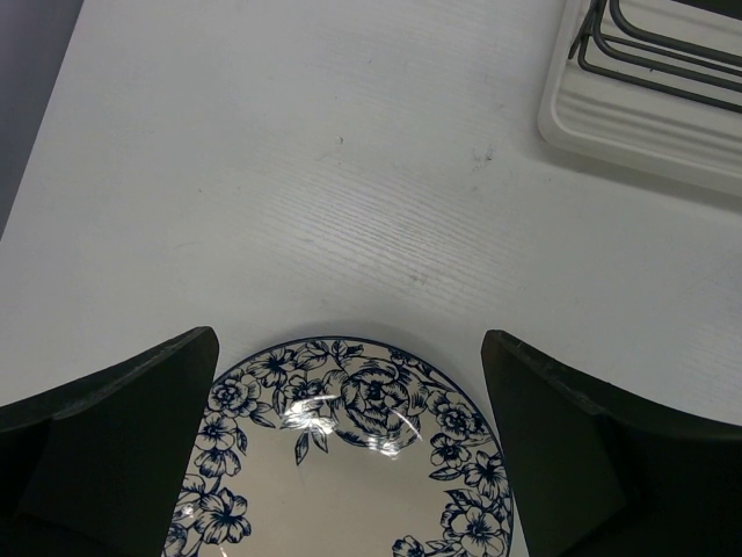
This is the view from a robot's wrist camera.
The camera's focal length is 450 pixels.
Project the fingertip-to-floral plate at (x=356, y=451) vector onto the approach axis: how long is it?
1.8 cm
